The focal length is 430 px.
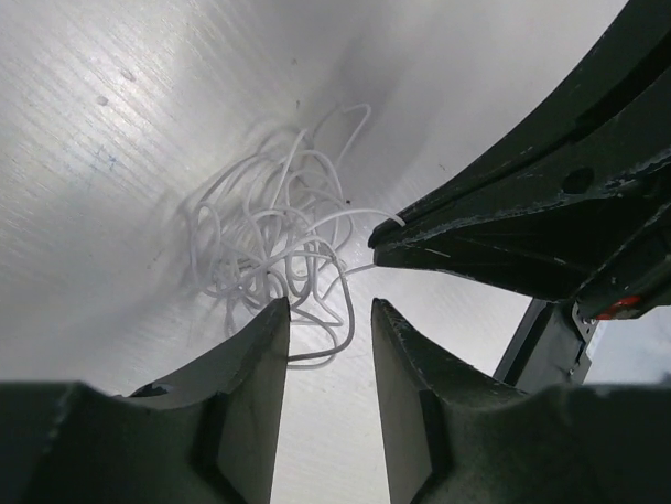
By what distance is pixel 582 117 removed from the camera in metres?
0.135

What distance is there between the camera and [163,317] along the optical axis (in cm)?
16.2

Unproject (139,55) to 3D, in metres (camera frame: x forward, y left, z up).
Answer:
(0.140, 0.064, 0.064)

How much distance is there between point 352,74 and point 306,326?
0.118 metres

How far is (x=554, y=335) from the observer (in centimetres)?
38.5

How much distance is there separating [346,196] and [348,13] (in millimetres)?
79

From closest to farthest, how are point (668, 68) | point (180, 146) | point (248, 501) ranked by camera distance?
point (248, 501) < point (668, 68) < point (180, 146)

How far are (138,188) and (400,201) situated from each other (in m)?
0.132

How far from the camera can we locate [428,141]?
0.235 meters

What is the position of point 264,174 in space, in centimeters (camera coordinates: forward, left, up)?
(17.7, 2.9, 3.1)

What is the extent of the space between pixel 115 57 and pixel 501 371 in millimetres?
332

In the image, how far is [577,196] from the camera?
131mm

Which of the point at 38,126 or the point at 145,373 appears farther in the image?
the point at 145,373

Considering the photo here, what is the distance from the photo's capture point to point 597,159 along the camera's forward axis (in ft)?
0.415

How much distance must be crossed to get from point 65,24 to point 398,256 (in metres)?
0.134

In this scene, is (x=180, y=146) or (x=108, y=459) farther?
(x=180, y=146)

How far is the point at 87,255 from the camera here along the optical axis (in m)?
0.142

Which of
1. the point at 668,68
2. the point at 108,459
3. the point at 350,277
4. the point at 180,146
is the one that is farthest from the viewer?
the point at 350,277

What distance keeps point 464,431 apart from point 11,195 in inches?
5.54

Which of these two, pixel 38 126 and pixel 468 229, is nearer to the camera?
pixel 38 126

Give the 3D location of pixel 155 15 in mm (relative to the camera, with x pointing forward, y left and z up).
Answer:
(141, 59, 77)

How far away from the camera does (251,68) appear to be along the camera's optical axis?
165 mm

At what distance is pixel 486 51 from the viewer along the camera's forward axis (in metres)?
0.251
